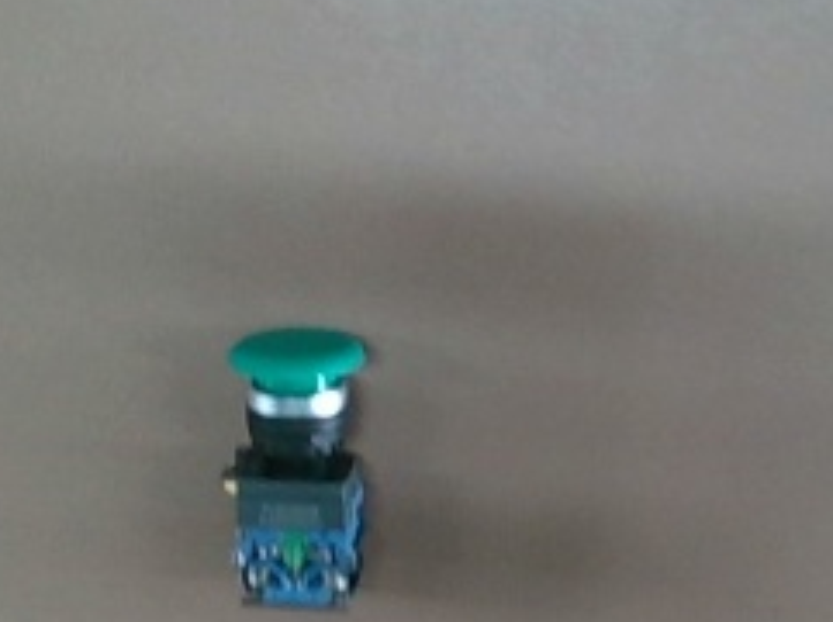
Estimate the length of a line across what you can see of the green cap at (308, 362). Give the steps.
Actual size ~ 3.8 cm
Opposite edges: (229, 362), (364, 362)
Apparent size = 364 - 229 = 135 px
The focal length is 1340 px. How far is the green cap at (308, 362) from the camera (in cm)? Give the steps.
Distance from the camera = focal length * actual size / apparent size = 1340 * 3.8 / 135 = 37.7 cm
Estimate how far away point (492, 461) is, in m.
0.410
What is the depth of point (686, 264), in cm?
39.0
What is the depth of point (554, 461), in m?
0.409
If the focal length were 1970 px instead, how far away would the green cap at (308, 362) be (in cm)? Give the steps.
Distance from the camera = focal length * actual size / apparent size = 1970 * 3.8 / 135 = 55.5 cm
